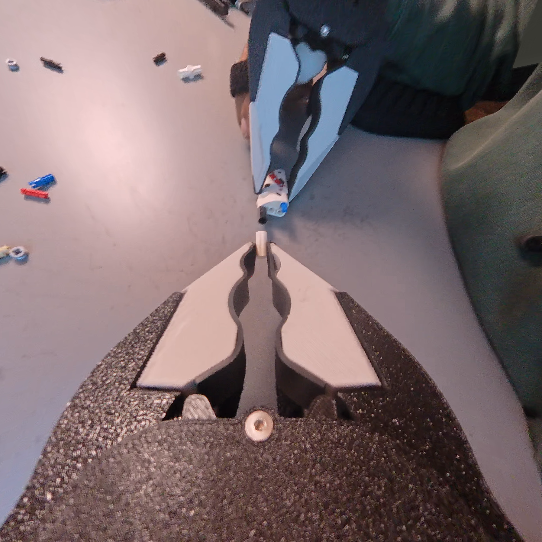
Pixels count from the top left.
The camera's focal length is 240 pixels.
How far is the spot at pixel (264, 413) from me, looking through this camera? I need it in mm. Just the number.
56
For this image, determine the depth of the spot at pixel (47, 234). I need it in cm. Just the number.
16.2
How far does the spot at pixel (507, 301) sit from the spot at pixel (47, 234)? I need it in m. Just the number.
0.343
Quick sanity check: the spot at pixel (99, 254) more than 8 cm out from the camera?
yes
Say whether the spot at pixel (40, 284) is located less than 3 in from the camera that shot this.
no
